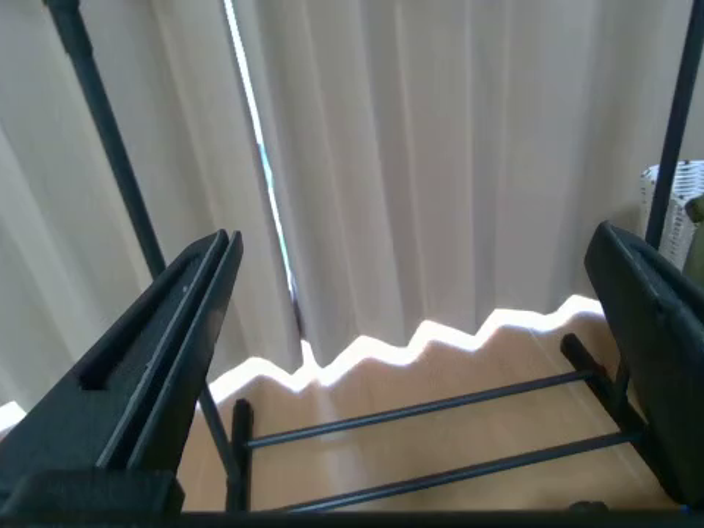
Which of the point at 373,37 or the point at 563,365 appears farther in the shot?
the point at 563,365

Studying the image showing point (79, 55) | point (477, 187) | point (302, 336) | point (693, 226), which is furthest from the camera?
point (302, 336)

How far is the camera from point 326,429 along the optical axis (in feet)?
3.087

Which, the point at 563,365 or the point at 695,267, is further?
the point at 563,365

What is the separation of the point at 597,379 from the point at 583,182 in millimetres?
398

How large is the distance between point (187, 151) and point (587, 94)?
2.385 ft

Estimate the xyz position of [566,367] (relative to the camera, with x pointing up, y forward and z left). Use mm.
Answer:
(-221, 995, -460)

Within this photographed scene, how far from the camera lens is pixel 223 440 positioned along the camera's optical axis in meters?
0.790

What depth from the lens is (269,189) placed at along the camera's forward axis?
0.869m

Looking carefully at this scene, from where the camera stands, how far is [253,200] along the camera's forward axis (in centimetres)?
87.1

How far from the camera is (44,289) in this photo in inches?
37.51

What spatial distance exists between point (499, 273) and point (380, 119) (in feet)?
1.480

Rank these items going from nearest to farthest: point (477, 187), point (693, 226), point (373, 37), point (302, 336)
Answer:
point (693, 226) < point (373, 37) < point (477, 187) < point (302, 336)

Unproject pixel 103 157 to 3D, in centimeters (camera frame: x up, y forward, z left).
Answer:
(18.2, 83.2, 42.3)

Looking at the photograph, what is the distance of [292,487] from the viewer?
2.823 feet

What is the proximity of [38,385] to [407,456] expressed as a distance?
2.624 feet

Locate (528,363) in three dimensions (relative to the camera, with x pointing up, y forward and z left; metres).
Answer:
(-0.215, 1.018, -0.385)

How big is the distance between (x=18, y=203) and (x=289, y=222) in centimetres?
46.2

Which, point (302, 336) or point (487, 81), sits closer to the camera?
point (487, 81)

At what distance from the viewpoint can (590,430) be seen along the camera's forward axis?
33.95 inches

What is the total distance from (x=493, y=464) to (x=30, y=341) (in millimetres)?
946

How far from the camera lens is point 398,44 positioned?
0.792 meters

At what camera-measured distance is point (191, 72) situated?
0.784 metres
